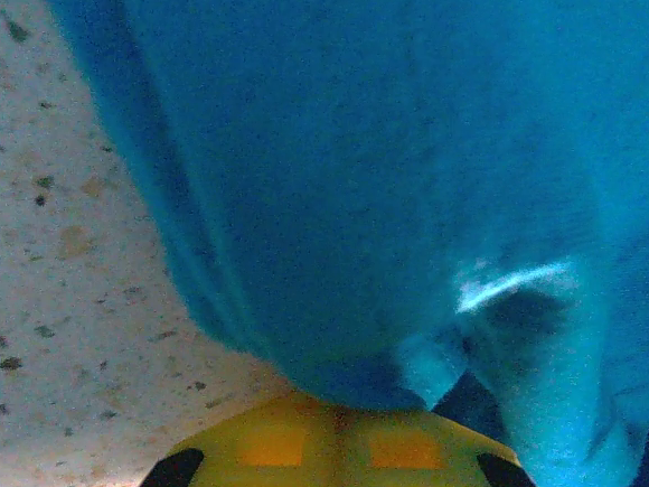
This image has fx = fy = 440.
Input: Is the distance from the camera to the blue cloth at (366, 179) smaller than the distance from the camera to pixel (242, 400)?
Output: yes
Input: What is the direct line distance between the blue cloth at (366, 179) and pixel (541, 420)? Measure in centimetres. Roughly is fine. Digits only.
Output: 5
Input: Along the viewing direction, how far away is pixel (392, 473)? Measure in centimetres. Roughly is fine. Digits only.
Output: 6
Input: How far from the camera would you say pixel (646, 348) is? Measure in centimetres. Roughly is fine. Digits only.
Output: 8
